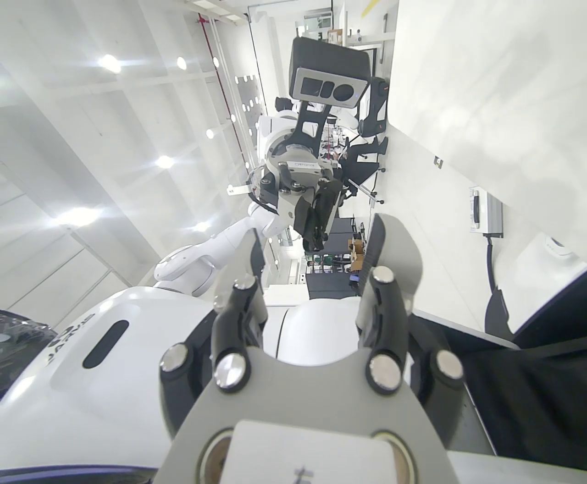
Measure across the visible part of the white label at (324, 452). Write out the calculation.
Real size ≈ 3.7 cm
Endpoints: (228, 452), (392, 452)
Apparent size = 392 - 228 = 164 px
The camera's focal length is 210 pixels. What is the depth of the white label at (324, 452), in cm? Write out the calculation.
Distance = focal length · real size / apparent size = 210 · 3.7 / 164 = 4.7 cm
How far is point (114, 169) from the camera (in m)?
4.066
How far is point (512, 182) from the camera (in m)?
0.192
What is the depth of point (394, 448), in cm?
4.7
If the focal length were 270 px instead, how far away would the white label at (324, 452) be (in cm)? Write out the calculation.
Distance = focal length · real size / apparent size = 270 · 3.7 / 164 = 6.1 cm
